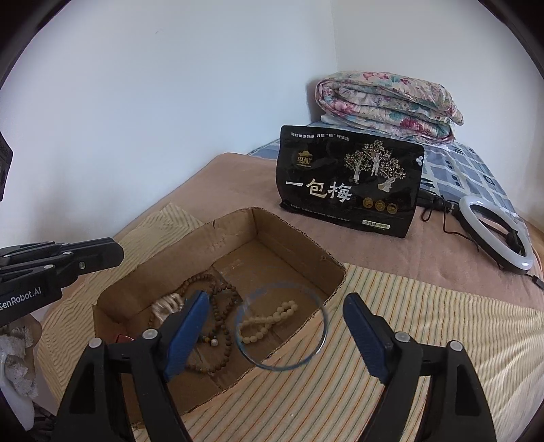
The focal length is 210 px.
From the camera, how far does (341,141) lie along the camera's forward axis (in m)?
0.282

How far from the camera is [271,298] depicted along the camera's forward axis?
23.9 centimetres

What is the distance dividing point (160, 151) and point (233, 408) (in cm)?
52.0

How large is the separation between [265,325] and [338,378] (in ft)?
0.319

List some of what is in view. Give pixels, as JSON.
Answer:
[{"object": "clear bangle", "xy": [320, 326]}]

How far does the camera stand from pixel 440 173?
0.503 metres

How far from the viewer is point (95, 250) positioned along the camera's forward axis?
10.4 cm

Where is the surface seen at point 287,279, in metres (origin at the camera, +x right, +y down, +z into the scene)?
(0.017, 0.054, 0.257)

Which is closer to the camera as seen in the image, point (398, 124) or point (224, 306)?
point (224, 306)

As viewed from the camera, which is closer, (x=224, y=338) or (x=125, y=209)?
(x=224, y=338)

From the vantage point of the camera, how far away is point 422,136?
717mm

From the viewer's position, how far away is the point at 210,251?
0.276 metres

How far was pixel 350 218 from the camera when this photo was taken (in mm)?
320

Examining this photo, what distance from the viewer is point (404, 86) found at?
602mm

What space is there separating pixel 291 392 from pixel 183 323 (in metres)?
0.150

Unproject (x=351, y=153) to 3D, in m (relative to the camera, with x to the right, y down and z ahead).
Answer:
(0.117, -0.124, 0.283)

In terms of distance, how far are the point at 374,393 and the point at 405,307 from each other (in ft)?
0.370

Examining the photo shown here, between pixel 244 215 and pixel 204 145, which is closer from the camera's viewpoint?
pixel 244 215
